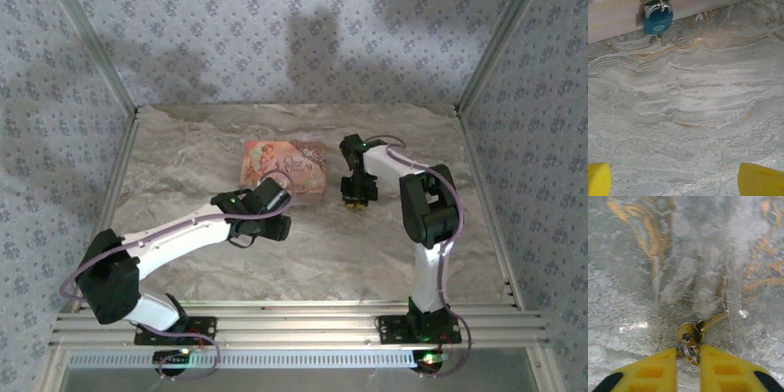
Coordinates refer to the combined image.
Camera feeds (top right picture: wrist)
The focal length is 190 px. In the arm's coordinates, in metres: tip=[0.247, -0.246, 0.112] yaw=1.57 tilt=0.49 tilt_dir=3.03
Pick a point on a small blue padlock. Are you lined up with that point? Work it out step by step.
Small blue padlock: pixel (658, 19)
Where the gripper would land: (669, 141)
Error right in the image ≈ -0.009 m
Error up in the image ≈ 0.101 m
Image right, in the arm's axes = (cos(yaw), sin(yaw)) = (cos(1.57), sin(1.57)) = (0.001, 1.000)
Image up, in the arm's axes = (-sin(yaw), cos(yaw)) = (-1.000, 0.001)
Move = error right · image right + error up · image up = -0.009 · (0.001, 1.000) + 0.101 · (-1.000, 0.001) = (-0.101, -0.009) m
New position = tip + move = (0.247, -0.246) + (-0.101, -0.009) = (0.146, -0.255) m
Distance to move = √((-0.101)² + (-0.009)²) = 0.101 m
Lined up (within 0.02 m)? 0.101 ≥ 0.02, so no
